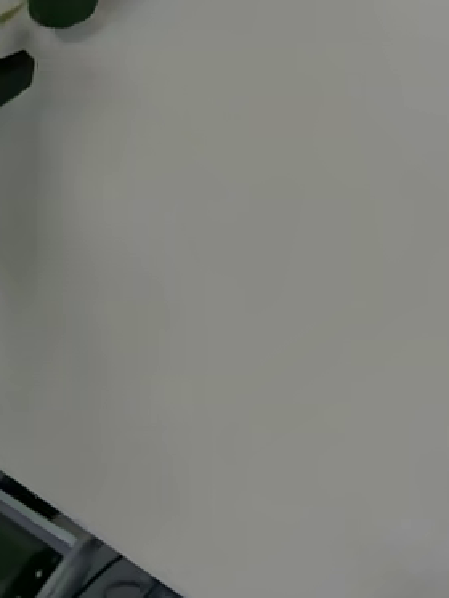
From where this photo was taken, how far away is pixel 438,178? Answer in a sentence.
The picture puts pixel 438,178 at a depth of 0.304 metres.
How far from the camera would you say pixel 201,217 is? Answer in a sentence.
The picture puts pixel 201,217 at a depth of 0.354 metres.
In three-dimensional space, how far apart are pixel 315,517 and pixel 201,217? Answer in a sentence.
Taking depth into account, pixel 315,517 and pixel 201,217 are 0.198 metres apart.
